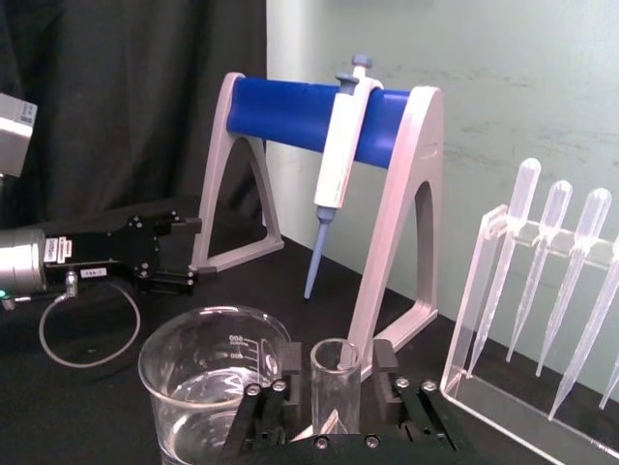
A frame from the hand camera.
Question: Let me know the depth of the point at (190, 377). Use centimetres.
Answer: approx. 28.7 centimetres

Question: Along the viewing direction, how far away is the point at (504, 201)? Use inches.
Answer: approx. 27.2 inches

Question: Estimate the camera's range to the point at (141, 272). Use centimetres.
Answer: approx. 35.3 centimetres

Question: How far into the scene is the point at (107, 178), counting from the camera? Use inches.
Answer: approx. 30.5 inches

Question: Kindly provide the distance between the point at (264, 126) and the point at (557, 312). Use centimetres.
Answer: approx. 35.0 centimetres

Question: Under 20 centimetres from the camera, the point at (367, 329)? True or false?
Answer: false

